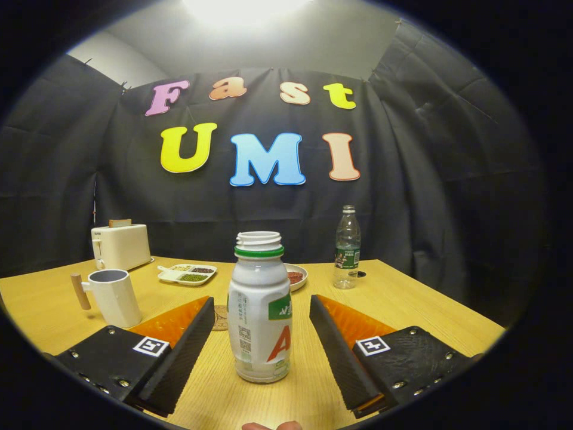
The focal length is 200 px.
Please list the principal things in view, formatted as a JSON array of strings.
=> ["white bottle", "clear bottle", "mug", "toaster", "divided tray", "table", "black curtain", "colourful letters", "gripper fingers"]
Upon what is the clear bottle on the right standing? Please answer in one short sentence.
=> The clear bottle is standing on the table.
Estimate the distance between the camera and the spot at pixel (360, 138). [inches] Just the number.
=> 37.5
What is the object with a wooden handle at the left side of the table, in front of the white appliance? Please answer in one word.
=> Mug
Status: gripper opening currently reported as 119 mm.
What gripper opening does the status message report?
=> 119 mm
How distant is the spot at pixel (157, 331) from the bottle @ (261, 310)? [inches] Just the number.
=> 2.9
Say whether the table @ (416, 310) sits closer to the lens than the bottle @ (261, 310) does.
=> No
